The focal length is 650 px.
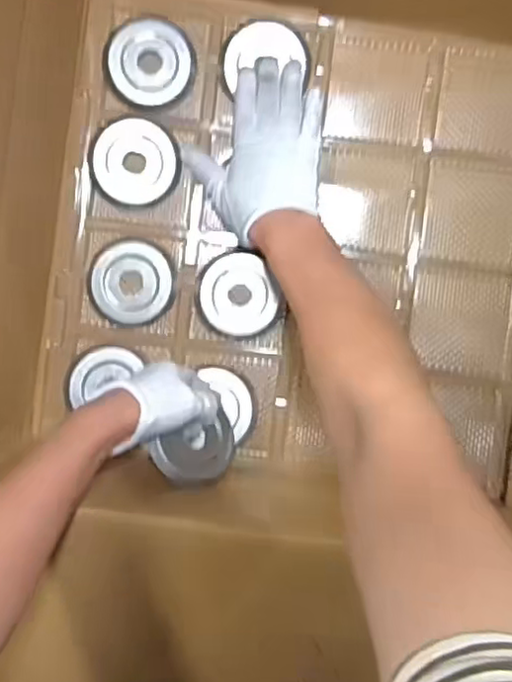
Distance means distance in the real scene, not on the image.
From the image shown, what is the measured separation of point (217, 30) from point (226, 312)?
269mm

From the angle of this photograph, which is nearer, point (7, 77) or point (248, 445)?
point (7, 77)

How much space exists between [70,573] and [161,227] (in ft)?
1.009

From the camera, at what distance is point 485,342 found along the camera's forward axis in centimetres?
65.2

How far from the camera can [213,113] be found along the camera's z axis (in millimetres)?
602

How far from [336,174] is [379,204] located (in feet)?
0.169

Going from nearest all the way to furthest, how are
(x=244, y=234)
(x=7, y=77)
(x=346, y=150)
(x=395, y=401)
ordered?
(x=395, y=401)
(x=7, y=77)
(x=244, y=234)
(x=346, y=150)

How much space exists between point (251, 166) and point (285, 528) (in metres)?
0.312

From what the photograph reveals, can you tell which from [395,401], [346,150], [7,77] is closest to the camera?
[395,401]

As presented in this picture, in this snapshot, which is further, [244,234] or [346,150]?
[346,150]

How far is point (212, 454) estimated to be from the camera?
572mm

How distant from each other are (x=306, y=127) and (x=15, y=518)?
41.1 cm

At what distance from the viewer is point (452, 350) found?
68.9 cm

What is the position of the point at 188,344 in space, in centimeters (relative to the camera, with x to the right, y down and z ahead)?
(-6.6, 0.2, 62.3)

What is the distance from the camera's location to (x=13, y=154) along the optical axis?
47.1 cm

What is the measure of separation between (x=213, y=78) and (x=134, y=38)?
0.080m

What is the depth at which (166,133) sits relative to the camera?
0.594m

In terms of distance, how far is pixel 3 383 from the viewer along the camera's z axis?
53.5cm

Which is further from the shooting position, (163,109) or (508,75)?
(508,75)

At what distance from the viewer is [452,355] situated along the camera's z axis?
0.684 meters

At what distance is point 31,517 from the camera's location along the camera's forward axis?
0.392 m

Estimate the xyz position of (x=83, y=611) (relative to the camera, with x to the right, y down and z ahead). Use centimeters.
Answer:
(-13.8, 21.4, 52.9)

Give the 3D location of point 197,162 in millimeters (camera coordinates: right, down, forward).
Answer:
(-56, -168, 597)
